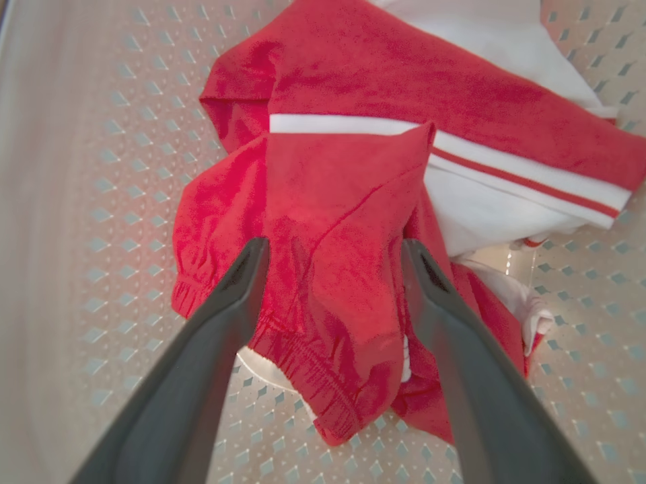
Is the red clothing seen at [366, 80] less than 30 cm out from the lens? Write 1 for yes and 0 for no.
Answer:
1
Can you tell how far the point at [369, 199] is from the camera?
Answer:
13.3 cm
Judging from the image, how far is the point at [547, 173] from the red clothing seen at [366, 80]?
Answer:
9.2 cm
Report the depth value at the point at [93, 54].
Answer:
11.7 cm
how far away is the point at [554, 344] from the camera in this shot
Answer:
18.6 cm
